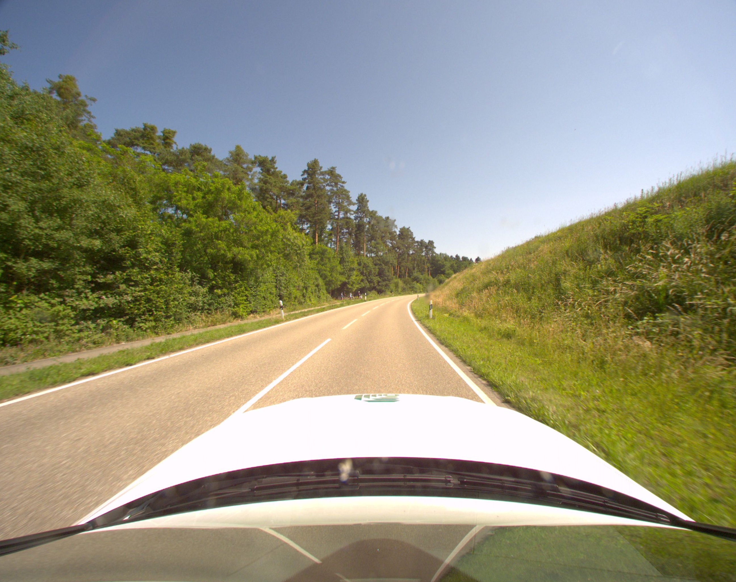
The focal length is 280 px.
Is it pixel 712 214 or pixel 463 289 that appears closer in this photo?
pixel 712 214

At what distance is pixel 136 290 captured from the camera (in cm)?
1050

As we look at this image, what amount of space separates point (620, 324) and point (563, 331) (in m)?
1.04

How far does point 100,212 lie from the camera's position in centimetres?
932

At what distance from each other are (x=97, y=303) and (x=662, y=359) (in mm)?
15413

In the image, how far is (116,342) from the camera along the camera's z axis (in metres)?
9.72

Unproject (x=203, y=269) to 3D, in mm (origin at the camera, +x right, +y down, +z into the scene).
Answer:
(-9885, -1138, 16008)

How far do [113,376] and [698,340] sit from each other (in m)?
9.96

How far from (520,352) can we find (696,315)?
2981mm

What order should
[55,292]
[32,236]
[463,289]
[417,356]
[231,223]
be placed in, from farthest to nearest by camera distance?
[463,289], [231,223], [55,292], [32,236], [417,356]

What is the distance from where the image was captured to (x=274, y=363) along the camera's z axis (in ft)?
18.9

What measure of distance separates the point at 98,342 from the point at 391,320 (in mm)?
11332

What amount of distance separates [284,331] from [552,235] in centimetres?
1556

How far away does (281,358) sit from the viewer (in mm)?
6188

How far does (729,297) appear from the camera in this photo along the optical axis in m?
4.87

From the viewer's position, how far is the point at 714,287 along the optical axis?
5247 millimetres

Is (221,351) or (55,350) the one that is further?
(55,350)

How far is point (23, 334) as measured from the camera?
7753 mm

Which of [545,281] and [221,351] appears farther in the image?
[545,281]

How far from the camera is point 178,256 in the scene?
12.8m

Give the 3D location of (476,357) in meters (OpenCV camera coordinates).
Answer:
(2.16, 1.42, 5.78)

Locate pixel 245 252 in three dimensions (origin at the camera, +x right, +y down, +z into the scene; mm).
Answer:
(-6972, -1995, 15039)

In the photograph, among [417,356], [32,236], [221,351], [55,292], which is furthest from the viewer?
[55,292]
